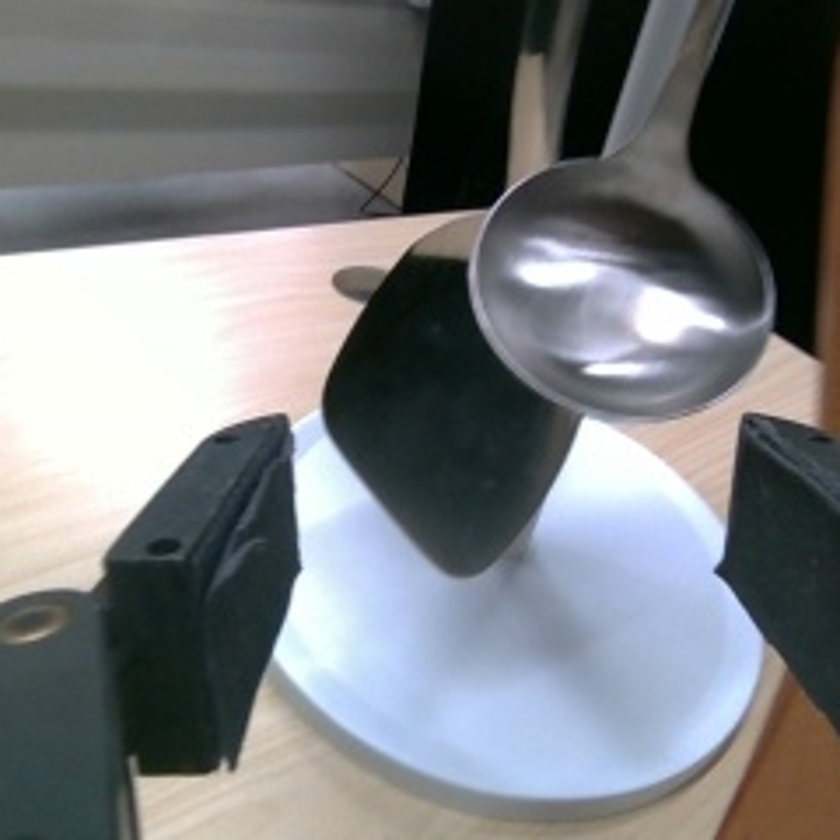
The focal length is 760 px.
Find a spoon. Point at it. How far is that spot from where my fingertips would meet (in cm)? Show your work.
Where the fingertips would meet: at (506, 471), depth ~ 11.4 cm
Spoon: at (624, 295), depth ~ 18.4 cm
Forward = object depth - fingertip depth = 18.4 - 11.4 = 7.0 cm
Right of the fingertips ~ 3.5 cm
Down from the fingertips ~ -3.8 cm
Straight-line distance = sqrt(forward**2 + right**2 + down**2) = sqrt(7.0**2 + 3.5**2 + (-3.8)**2) = 8.7 cm
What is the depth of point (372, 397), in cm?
24.1
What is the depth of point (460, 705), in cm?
24.3
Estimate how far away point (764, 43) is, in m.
0.87
